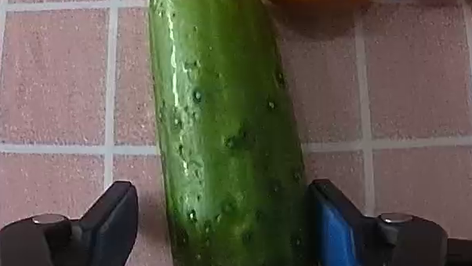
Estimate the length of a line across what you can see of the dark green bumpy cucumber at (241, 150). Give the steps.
Actual size ~ 3.4 cm
Opposite edges: (160, 160), (300, 144)
Apparent size = sqrt((300 - 160)**2 + (160 - 144)**2) = 141 px
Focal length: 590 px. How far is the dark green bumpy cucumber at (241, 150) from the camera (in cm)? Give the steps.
Distance from the camera = focal length * actual size / apparent size = 590 * 3.4 / 141 = 14.2 cm
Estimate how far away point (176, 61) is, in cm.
14.2
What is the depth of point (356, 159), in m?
0.169
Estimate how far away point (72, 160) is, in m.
0.172
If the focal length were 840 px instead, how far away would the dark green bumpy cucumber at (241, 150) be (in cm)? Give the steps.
Distance from the camera = focal length * actual size / apparent size = 840 * 3.4 / 141 = 20.3 cm
